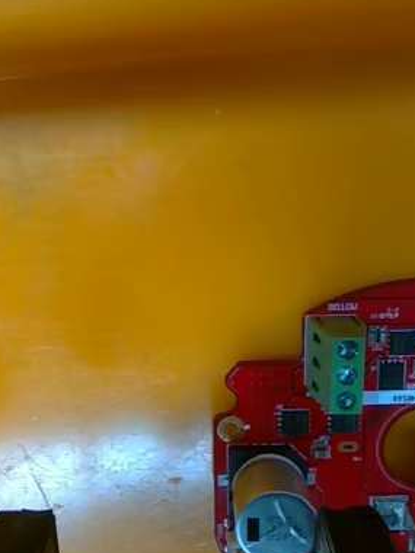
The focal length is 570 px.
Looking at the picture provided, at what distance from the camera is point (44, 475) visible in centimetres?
13.7

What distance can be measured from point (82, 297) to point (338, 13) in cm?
7.4

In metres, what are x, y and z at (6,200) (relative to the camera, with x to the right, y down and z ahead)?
(-0.040, -0.015, 0.112)

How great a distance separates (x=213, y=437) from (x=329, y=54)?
0.273 feet

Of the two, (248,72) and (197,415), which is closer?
(248,72)

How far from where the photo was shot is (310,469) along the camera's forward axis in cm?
12.8

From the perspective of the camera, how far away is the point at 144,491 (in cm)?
13.9

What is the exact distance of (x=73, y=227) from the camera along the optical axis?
0.12m

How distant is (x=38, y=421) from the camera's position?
0.13m

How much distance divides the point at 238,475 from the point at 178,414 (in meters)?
0.02

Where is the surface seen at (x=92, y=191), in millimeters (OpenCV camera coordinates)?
(-23, -17, 112)

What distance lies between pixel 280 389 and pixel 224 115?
5.9 cm

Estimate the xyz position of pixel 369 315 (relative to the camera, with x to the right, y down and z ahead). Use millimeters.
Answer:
(34, 8, 121)

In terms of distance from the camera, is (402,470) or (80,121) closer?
(80,121)

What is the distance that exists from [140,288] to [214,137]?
0.114ft

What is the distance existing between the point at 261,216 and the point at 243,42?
0.03 meters

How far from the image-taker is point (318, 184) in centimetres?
11.2

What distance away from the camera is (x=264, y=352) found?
0.13 metres

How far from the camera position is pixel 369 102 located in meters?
0.11

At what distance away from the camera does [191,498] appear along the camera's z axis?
14.0 cm
